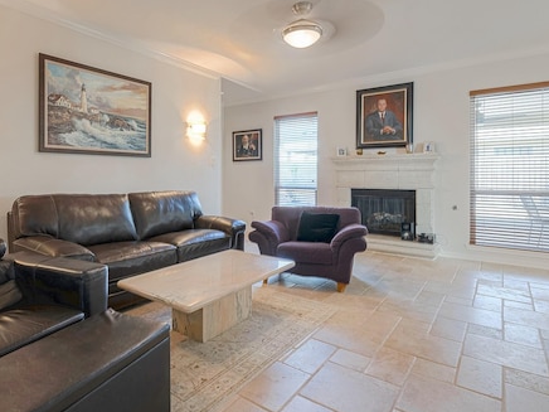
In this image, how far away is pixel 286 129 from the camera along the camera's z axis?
6.49 metres

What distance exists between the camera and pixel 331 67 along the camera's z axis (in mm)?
4976

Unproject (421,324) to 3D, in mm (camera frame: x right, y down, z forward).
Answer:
(1133, 927, 2885)

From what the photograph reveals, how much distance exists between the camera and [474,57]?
15.7 ft

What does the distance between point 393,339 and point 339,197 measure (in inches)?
138

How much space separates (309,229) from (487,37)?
120 inches

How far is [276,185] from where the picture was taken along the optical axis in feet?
21.7

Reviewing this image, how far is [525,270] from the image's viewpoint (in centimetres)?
461

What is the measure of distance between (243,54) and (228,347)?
356 cm

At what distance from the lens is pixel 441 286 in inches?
152

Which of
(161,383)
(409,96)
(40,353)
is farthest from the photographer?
(409,96)

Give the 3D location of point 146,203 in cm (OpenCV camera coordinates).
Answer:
(-150, -3, 369)

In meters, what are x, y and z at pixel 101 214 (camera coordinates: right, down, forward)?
(-1.75, 0.09, 3.15)

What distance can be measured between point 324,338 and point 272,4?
2.88m

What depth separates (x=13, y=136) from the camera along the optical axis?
110 inches

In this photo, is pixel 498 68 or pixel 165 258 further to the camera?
pixel 498 68

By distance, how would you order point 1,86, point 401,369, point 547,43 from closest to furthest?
point 401,369 → point 1,86 → point 547,43

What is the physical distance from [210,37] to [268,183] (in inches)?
135

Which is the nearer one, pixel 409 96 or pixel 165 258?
pixel 165 258

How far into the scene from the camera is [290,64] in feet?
15.7

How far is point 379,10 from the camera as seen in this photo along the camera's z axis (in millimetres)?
3270

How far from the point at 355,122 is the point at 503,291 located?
124 inches

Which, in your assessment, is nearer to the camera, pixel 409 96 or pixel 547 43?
pixel 547 43
